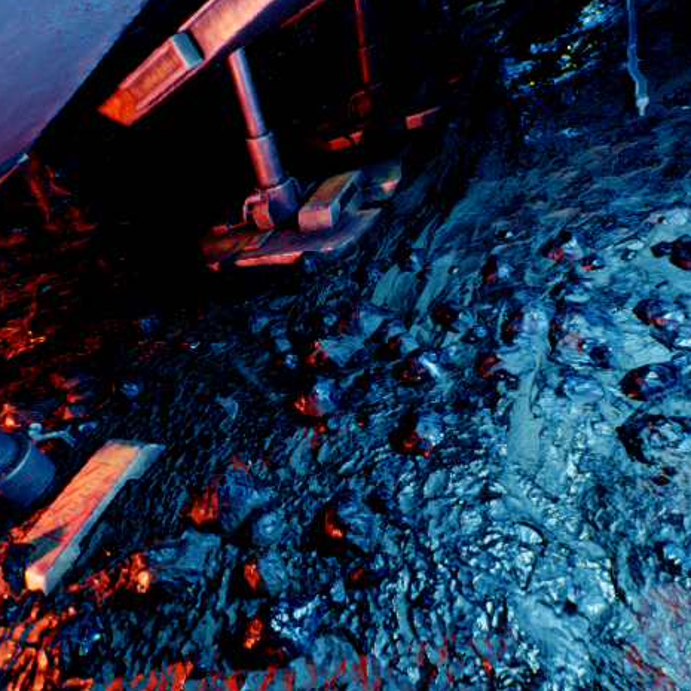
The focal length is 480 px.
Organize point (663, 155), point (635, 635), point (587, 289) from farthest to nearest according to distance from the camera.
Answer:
point (663, 155) > point (587, 289) > point (635, 635)

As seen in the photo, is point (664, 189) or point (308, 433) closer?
point (308, 433)

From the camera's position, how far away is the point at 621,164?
12.1 feet

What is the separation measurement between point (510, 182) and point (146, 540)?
148 inches

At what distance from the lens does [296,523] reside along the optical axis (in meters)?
2.02

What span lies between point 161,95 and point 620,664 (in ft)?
13.4

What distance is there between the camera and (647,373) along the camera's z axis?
2.14 m

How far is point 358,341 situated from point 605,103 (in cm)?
369

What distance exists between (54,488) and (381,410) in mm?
1890

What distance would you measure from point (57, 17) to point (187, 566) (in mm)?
1860

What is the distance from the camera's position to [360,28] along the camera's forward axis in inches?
240

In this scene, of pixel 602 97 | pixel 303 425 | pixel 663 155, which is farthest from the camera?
pixel 602 97

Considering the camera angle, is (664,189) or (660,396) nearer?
(660,396)

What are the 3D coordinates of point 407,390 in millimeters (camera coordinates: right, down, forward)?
(322, 236, 2544)

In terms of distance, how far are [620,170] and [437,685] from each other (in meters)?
3.64

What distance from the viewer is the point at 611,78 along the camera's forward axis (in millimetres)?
5163

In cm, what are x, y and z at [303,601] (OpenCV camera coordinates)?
(-15, 90, 168)

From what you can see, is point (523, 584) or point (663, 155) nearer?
point (523, 584)

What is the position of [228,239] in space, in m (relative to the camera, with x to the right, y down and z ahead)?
(-1.24, -1.10, 4.89)

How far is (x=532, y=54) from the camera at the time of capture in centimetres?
690

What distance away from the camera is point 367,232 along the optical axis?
13.6 feet

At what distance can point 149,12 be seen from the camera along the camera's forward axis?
8.57 ft

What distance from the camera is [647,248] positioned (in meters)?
2.89
